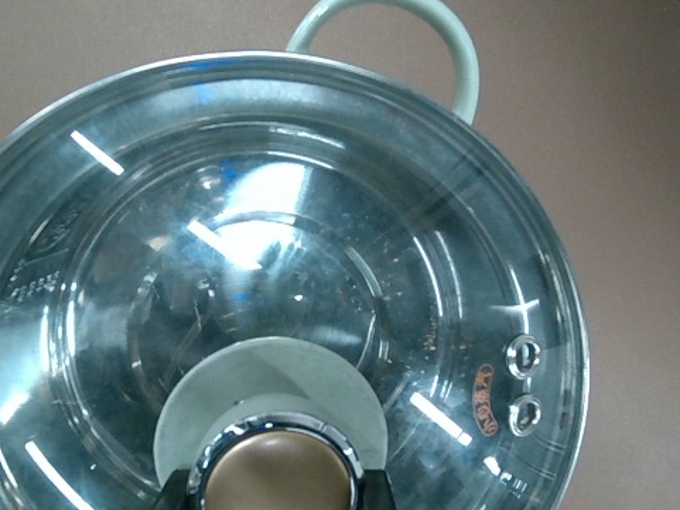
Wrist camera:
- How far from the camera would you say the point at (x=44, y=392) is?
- 21.2 cm.
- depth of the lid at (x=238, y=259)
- 23.1 cm.
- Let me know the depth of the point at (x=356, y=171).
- 21.6 cm.
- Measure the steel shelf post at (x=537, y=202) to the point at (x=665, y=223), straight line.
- Steel shelf post not found.
